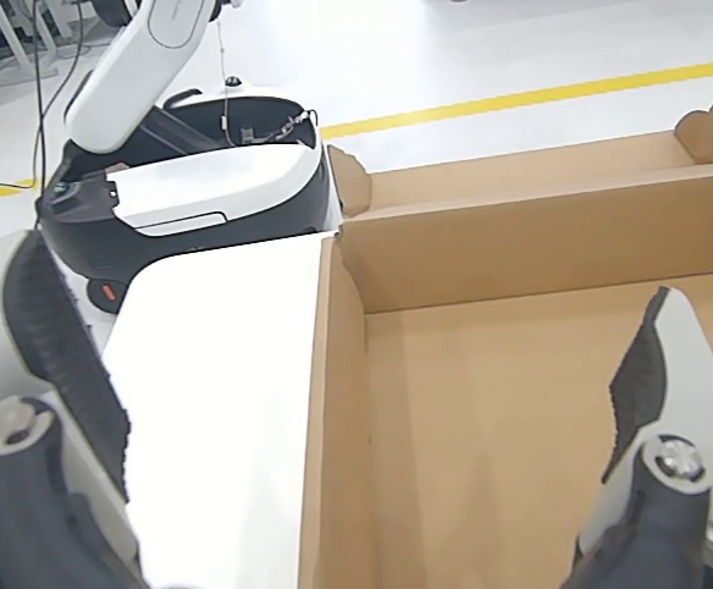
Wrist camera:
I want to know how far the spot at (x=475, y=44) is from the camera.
2371 mm

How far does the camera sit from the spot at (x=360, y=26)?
2697 mm

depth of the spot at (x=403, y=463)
307 mm

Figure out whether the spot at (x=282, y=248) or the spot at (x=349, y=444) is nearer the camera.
the spot at (x=349, y=444)

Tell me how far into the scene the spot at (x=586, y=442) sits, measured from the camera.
299 mm

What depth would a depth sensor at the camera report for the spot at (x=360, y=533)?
260 mm

